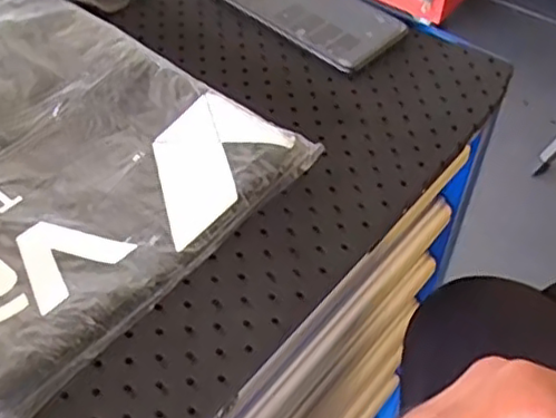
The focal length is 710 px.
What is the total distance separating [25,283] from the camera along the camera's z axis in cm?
39.8

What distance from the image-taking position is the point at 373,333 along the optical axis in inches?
26.60

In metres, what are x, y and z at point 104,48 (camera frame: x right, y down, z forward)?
(-0.127, -0.117, 0.522)

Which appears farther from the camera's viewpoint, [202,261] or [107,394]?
[202,261]

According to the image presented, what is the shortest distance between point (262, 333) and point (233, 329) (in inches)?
0.64

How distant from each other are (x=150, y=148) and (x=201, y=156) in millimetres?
35

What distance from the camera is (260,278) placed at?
0.418 metres

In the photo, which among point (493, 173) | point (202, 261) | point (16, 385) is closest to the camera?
point (16, 385)

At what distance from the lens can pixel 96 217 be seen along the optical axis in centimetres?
43.4

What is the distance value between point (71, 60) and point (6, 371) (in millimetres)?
247

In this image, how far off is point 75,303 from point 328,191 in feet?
0.566

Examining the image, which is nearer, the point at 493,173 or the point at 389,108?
the point at 389,108

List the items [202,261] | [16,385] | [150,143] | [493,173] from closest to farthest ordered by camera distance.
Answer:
[16,385] → [202,261] → [150,143] → [493,173]

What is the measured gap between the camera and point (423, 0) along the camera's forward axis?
201.5 cm

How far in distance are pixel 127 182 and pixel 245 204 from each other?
3.03 inches

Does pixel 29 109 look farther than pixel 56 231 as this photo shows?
Yes

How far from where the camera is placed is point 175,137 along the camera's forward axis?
46.9cm

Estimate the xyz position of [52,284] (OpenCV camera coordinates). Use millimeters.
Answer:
(-123, 41, 397)

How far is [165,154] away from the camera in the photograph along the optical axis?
1.520 feet

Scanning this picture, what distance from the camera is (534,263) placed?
1755 millimetres

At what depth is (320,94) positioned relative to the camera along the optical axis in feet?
1.717

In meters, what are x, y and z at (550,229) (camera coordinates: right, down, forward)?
(0.692, 0.051, 1.795)

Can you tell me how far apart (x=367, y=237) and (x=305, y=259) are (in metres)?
0.042
